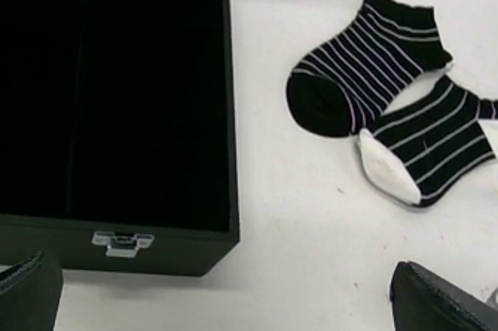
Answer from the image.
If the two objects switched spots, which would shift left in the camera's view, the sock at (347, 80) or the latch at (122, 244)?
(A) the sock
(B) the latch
A
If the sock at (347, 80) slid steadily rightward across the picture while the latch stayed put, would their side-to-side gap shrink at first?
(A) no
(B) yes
A
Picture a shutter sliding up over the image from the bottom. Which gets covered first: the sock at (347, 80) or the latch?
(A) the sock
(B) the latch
B
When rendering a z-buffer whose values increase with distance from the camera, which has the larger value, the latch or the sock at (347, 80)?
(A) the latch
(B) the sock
B
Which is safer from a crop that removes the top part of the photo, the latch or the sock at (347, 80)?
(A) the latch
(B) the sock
A
